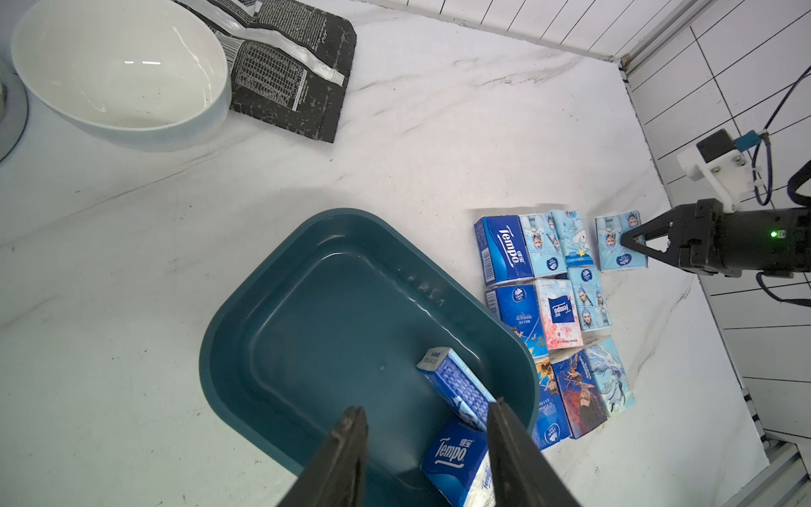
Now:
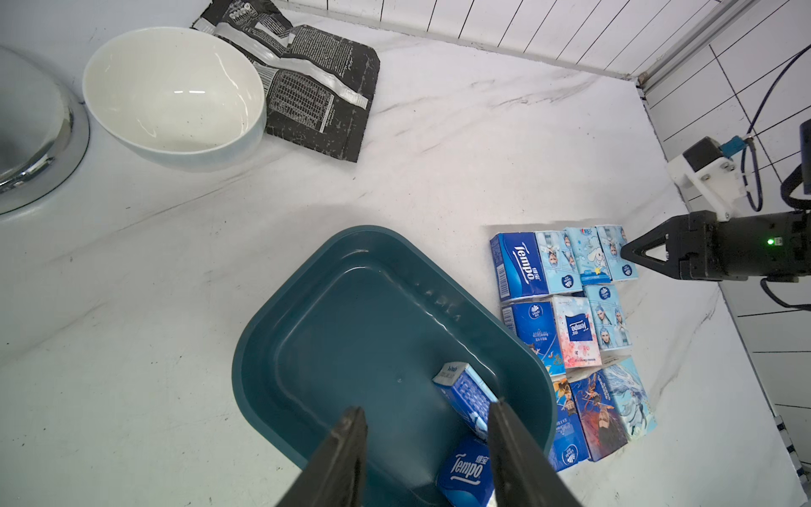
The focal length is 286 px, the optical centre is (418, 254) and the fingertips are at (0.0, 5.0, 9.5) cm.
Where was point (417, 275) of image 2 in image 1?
[399, 260]
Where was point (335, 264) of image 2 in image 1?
[312, 250]
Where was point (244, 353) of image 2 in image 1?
[212, 346]
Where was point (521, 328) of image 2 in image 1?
[505, 311]
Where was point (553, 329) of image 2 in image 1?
[537, 311]
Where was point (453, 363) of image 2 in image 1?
[436, 349]
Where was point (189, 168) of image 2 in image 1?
[146, 147]
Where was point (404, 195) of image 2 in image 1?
[385, 178]
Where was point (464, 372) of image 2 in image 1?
[447, 356]
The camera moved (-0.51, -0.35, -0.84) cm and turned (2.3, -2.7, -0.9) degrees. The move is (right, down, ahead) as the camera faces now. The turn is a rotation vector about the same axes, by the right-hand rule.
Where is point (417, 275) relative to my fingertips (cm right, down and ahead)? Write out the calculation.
Match in image 1: (399, 260)
Lens distortion: small
Corrected for the turn = (399, 260) rotated by (-2.3, 2.7, 0.9) degrees = (412, 271)
Parallax in x = 412 - 417 = -5 px, too small to triangulate
Estimated depth ~ 26.8 cm
Right of the camera = (x - centre x) * depth / focal length = (417 - 418) * 26.8 / 286 = -0.1 cm
Down from the camera = (y - centre y) * depth / focal length = (275 - 254) * 26.8 / 286 = 2.0 cm
From the fingertips = (right, down, depth) - fingertips = (-0.1, 2.0, 26.8) - (0.0, 5.0, 9.5) = (-0.1, -3.0, 17.3) cm
Is that point where the fingertips would close? no
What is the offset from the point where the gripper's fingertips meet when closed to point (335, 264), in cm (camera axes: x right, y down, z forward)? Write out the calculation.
Match in image 1: (312, 250)
Lens distortion: small
Corrected for the turn = (312, 250) rotated by (-2.3, 2.7, 0.9) degrees = (327, 260)
Parallax in x = 327 - 335 = -8 px, too small to triangulate
Estimated depth ~ 27.2 cm
Right of the camera = (x - centre x) * depth / focal length = (335 - 418) * 27.2 / 286 = -7.9 cm
Down from the camera = (y - centre y) * depth / focal length = (264 - 254) * 27.2 / 286 = 1.0 cm
From the fingertips = (right, down, depth) - fingertips = (-7.9, 1.0, 27.2) - (0.0, 5.0, 9.5) = (-7.9, -4.0, 17.7) cm
Is that point where the fingertips would close? no
